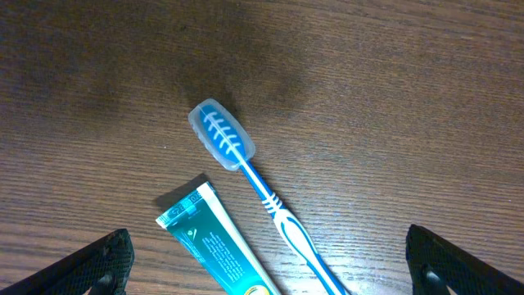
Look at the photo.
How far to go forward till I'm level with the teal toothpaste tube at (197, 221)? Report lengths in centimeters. About 4 centimetres.
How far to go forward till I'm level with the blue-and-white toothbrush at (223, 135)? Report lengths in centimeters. About 5 centimetres.
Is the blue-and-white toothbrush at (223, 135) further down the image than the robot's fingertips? No.
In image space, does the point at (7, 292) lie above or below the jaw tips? Below.
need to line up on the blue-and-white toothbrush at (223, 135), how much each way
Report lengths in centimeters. Left: 2 centimetres, then up: 2 centimetres.
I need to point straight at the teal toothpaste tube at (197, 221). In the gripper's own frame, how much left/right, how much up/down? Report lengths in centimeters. Left: 3 centimetres, then down: 3 centimetres.
